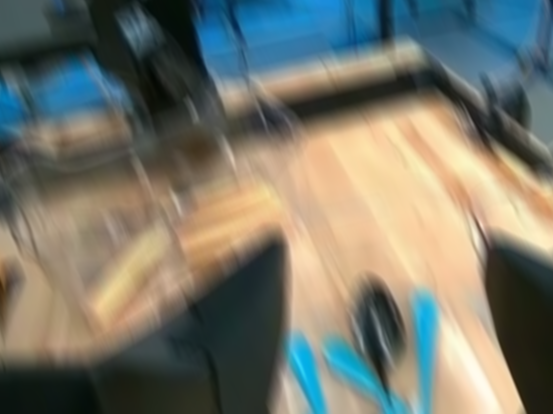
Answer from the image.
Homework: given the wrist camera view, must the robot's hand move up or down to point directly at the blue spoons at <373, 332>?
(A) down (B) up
A
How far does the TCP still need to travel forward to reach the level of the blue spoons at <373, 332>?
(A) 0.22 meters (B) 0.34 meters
A
